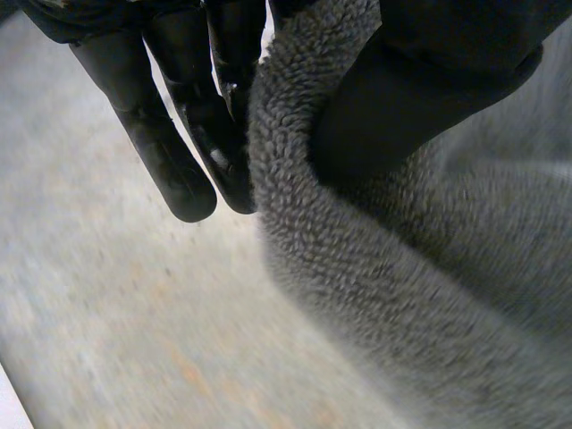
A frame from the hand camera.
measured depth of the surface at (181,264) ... 23.5 in
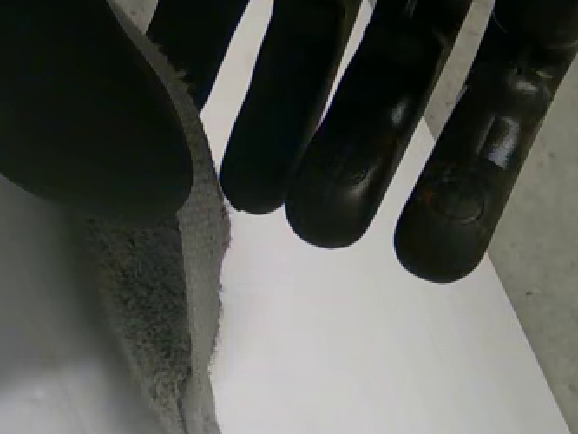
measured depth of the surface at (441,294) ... 18.5 in
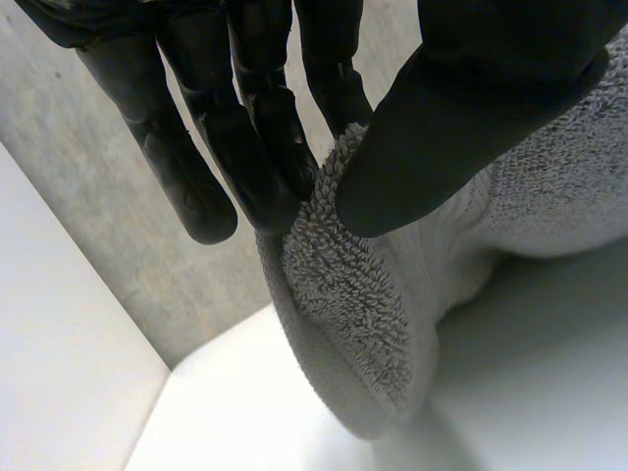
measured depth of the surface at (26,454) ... 13.1 in
